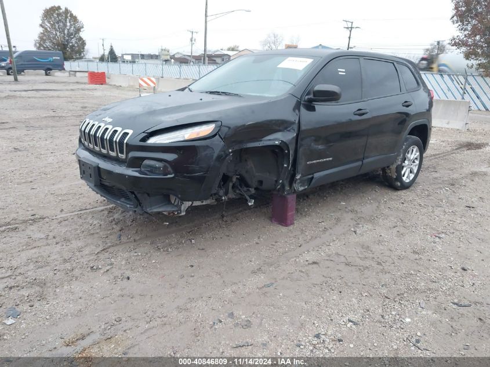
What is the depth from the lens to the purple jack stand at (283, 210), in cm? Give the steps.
Edge pixels: (284, 194), (284, 226)
Physical size across the line of sight ≈ 35.7 cm
Size in the image = 226 − 194 = 32 px
Focal length ≈ 390 px
Distance from the camera = focal length × physical size / size in the image = 390 × 35.7 / 32 = 435.1 cm
